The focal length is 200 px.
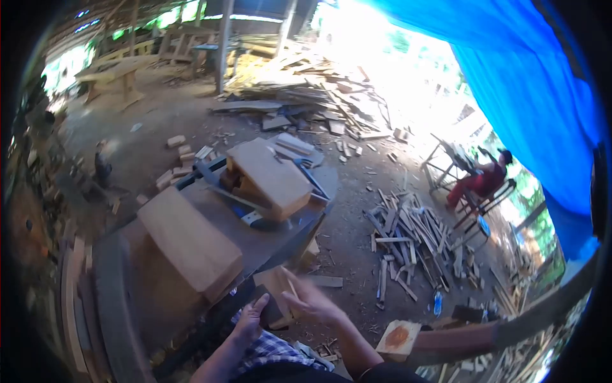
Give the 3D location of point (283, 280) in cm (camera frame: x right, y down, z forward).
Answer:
(-5.4, 20.3, 42.1)

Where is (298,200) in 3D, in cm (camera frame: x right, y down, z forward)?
(-2.6, 2.5, 62.6)

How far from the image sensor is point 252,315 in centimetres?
34.3

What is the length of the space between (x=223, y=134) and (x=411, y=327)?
2354mm

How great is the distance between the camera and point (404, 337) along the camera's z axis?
875 millimetres

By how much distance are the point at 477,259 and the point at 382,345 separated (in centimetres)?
220.5

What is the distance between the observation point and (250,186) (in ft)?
2.082

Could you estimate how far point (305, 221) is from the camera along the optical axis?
27.00 inches

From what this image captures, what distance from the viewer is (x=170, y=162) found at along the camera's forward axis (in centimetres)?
139.5

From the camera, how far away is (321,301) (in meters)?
0.367

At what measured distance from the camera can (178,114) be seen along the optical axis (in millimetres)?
1927

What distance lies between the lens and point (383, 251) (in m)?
1.500

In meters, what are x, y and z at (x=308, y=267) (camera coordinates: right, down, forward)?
(0.014, 0.476, 1.180)

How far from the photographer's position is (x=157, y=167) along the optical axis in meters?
1.323

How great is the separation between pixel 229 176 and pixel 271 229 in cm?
26.4

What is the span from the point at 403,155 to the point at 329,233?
202.7cm
